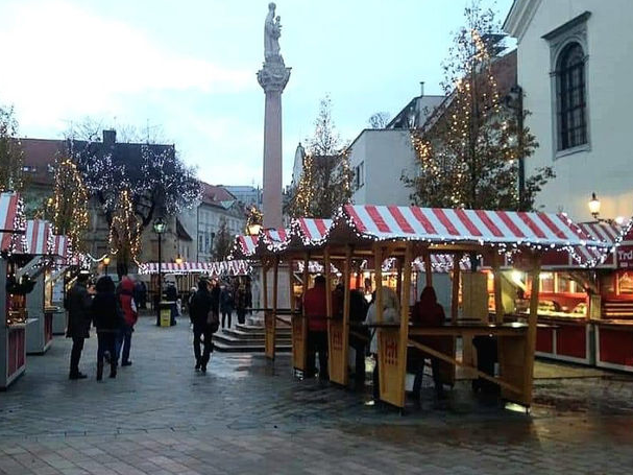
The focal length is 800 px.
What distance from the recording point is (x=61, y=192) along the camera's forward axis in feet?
132

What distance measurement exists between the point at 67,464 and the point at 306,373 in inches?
303

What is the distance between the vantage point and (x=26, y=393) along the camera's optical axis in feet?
41.6

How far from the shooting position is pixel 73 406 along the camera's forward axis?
11.3m

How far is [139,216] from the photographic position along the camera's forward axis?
61540 mm

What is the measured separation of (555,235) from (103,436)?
6.52m

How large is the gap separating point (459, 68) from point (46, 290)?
13.6 meters

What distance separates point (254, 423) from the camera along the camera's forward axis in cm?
1007

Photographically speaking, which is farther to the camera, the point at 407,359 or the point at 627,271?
the point at 627,271

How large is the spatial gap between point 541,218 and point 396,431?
405cm

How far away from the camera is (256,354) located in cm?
1994

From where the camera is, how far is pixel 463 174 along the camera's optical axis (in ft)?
74.5

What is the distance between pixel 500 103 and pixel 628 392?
12.2 meters

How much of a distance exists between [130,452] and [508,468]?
3.80 metres

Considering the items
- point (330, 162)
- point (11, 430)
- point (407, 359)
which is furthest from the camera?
point (330, 162)

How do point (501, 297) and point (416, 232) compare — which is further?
point (501, 297)

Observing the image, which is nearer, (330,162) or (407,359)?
(407,359)

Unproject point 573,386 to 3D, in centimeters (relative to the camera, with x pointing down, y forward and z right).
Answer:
(262, 1413, 451)

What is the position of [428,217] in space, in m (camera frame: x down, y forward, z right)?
(-0.27, 11.11, 1.55)

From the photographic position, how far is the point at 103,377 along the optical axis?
1465 centimetres

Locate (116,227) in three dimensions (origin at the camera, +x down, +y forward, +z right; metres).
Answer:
(-0.66, 50.71, -12.69)

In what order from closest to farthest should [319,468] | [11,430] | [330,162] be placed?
[319,468], [11,430], [330,162]

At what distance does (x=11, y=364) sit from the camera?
44.6 ft
